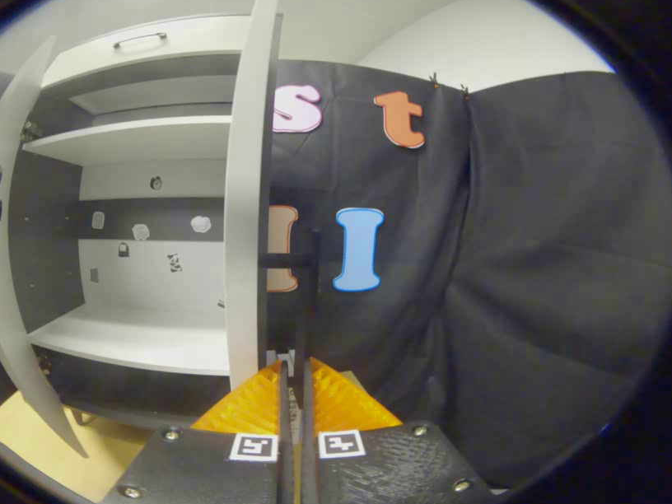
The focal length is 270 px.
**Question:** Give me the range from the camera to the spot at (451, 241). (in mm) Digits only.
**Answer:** 832

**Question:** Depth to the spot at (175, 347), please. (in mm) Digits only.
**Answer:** 423

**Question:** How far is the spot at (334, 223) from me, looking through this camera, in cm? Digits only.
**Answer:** 79

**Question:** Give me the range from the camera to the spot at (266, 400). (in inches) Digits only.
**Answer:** 4

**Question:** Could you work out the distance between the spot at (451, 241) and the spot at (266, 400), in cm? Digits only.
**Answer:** 86

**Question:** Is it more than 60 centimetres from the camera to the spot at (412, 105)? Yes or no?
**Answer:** Yes

